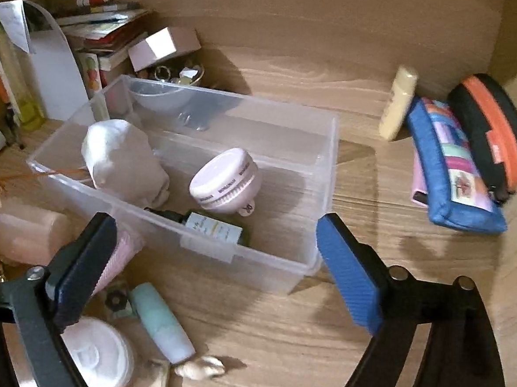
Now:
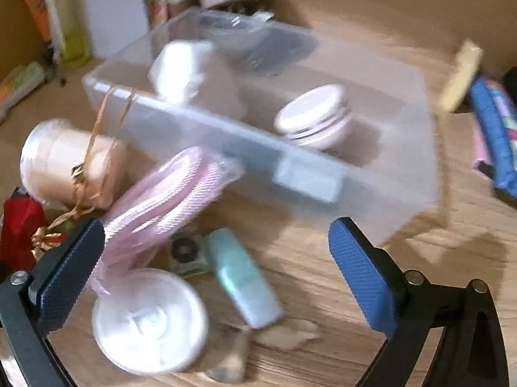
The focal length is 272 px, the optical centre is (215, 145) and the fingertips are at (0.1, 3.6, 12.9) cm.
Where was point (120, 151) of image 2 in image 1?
[59, 225]
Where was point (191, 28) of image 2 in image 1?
[123, 94]
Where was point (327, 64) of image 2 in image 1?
[252, 114]
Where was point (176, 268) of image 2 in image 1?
[110, 315]
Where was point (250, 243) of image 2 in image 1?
[170, 293]
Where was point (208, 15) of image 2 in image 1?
[136, 80]
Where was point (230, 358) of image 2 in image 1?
[154, 385]
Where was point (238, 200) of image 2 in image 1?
[158, 257]
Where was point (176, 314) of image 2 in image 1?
[106, 351]
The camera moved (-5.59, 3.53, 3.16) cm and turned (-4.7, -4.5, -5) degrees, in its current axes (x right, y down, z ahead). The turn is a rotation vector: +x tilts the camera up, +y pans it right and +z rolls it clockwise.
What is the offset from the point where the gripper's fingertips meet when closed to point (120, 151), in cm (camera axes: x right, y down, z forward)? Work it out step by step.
Same point in image 1: (59, 225)
Lens distortion: too large to triangulate
Depth by eye ≈ 18.3 cm
Right of the camera ≈ -6.6 cm
Down from the camera ≈ 0.5 cm
Offset = (right, down, depth) - fingertips = (-6.6, 0.5, 18.3) - (0.1, 3.6, 12.9) = (-6.7, -3.1, 5.4) cm
Between the fingers? no
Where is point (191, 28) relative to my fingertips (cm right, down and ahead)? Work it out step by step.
Same point in image 1: (123, 94)
Lens distortion: too large to triangulate
Depth by eye ≈ 29.4 cm
Right of the camera ≈ -2.7 cm
Down from the camera ≈ -13.6 cm
Offset = (right, down, depth) - fingertips = (-2.7, -13.6, 29.4) - (0.1, 3.6, 12.9) = (-2.8, -17.2, 16.5) cm
Between the fingers? no
